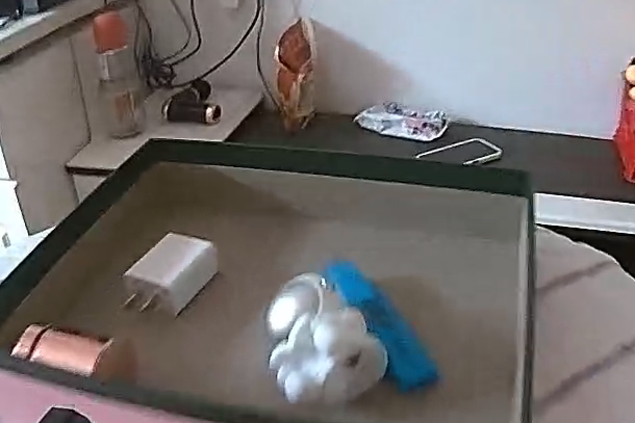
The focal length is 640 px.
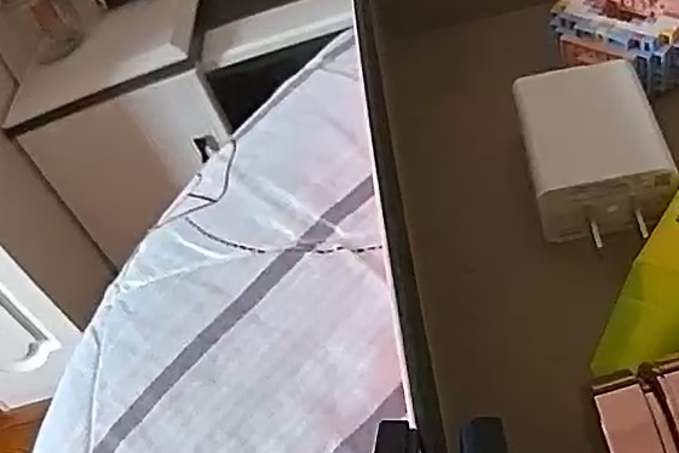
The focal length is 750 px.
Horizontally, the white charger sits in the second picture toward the right.
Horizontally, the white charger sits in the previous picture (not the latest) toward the left.
